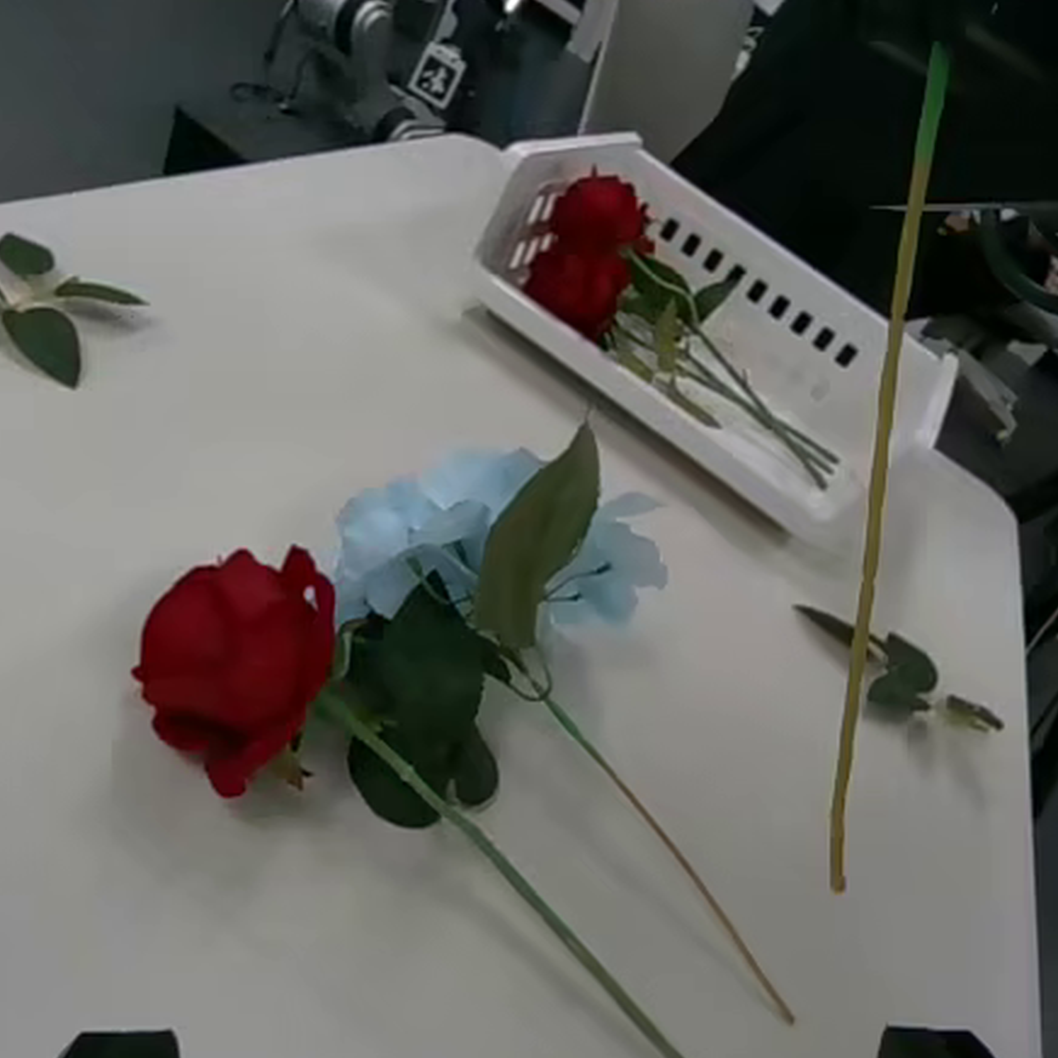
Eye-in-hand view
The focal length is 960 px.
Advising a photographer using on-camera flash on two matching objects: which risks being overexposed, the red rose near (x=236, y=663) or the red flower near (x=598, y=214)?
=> The red rose.
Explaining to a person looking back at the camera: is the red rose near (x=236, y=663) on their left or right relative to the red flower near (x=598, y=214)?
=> Right.
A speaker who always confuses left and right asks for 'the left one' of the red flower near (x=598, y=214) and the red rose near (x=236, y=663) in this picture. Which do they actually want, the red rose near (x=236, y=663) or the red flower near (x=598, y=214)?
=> The red flower.
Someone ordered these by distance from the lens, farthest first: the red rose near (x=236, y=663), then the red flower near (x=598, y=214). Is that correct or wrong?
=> Wrong.
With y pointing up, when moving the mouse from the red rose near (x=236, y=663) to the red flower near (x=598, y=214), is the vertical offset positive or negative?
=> Positive.
